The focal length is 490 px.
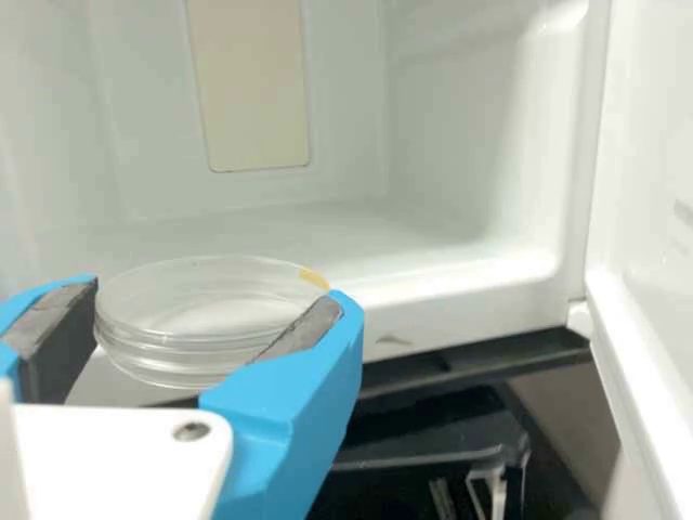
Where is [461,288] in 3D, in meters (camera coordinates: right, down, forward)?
(0.063, 0.016, 0.267)

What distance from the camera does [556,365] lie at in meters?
0.279

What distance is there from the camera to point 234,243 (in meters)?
0.378

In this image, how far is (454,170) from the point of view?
1.252ft

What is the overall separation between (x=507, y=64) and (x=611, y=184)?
4.10 inches

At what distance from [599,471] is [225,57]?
44.1cm

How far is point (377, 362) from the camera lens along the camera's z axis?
270 millimetres

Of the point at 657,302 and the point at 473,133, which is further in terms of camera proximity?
the point at 473,133

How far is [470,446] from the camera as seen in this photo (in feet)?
0.879

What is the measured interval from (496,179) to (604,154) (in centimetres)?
8.0

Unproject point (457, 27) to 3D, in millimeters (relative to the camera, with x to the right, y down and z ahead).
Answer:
(81, -169, 359)

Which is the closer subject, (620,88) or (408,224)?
(620,88)

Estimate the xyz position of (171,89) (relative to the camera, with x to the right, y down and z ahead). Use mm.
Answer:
(-155, -151, 437)

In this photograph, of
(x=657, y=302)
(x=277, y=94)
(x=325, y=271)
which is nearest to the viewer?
(x=657, y=302)

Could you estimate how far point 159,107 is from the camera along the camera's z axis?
0.438 metres

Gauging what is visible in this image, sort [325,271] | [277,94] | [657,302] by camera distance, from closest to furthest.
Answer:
1. [657,302]
2. [325,271]
3. [277,94]

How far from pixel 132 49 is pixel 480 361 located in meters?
0.380

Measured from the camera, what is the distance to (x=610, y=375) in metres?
0.229

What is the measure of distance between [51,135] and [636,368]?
34.9cm

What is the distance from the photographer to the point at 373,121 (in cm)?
48.9

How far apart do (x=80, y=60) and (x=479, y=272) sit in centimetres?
34.8

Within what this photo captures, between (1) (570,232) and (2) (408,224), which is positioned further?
(2) (408,224)

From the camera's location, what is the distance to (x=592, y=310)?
0.260 meters
